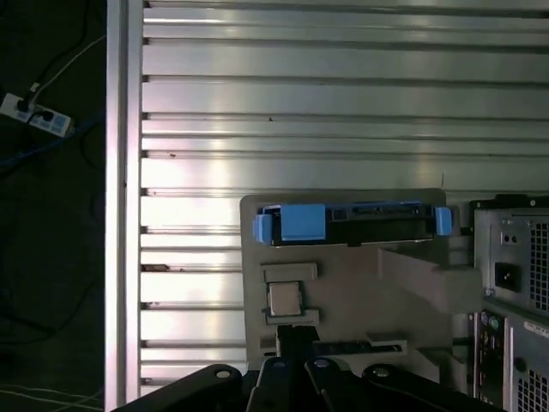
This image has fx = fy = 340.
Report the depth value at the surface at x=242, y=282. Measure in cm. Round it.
36
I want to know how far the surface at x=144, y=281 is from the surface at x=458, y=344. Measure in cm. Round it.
34
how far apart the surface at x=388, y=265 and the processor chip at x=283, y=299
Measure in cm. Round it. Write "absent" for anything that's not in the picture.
11
